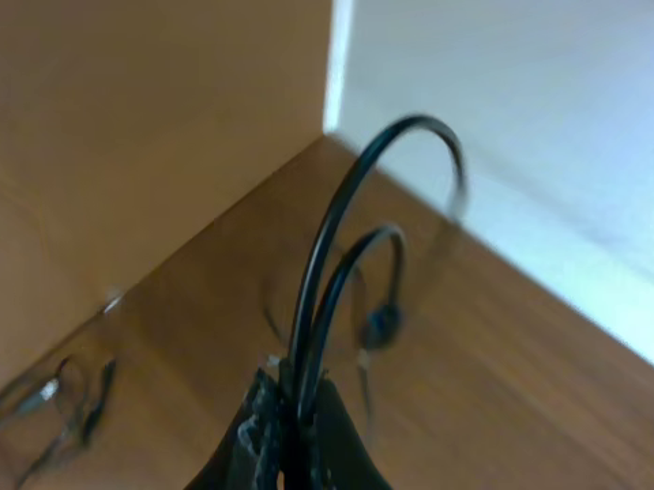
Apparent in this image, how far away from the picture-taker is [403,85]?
0.575 m

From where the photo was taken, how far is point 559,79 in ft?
1.444

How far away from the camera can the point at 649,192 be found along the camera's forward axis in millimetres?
452

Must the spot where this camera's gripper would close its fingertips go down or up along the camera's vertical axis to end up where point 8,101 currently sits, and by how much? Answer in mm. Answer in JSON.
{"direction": "up", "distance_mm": 141}

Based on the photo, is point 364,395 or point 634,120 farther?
point 364,395

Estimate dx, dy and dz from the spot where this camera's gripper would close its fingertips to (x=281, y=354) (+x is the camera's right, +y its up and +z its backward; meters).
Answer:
(-0.052, -0.105, -0.462)

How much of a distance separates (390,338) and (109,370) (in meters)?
0.354

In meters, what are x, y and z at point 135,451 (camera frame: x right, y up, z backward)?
(-0.217, -0.234, -0.487)

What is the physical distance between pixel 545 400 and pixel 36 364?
630 mm

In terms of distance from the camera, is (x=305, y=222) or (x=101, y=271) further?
(x=305, y=222)

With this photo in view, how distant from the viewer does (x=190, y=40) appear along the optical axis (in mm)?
413

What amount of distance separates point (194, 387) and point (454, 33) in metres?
0.502

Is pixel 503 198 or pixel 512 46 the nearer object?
pixel 512 46

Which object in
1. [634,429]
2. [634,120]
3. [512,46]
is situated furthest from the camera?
[634,429]

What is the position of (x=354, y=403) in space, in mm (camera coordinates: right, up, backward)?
(33, -192, -536)

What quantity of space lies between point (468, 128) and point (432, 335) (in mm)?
266

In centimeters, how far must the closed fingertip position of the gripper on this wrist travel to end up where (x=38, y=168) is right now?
37.7

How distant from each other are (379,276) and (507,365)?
19.8 centimetres

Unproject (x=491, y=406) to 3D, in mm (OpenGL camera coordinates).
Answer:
(200, -197, -549)

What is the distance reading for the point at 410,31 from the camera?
0.518 m

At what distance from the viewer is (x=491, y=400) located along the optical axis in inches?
21.77

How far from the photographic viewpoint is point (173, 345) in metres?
0.550

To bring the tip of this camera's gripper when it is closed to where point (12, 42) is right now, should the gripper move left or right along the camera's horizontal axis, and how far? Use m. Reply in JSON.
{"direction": "left", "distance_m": 0.212}

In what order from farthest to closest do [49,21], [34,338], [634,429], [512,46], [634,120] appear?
[634,429] > [34,338] > [512,46] > [634,120] > [49,21]

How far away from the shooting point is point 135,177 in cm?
46.5

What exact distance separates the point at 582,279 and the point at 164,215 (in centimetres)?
53.7

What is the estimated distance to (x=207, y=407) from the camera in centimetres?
51.8
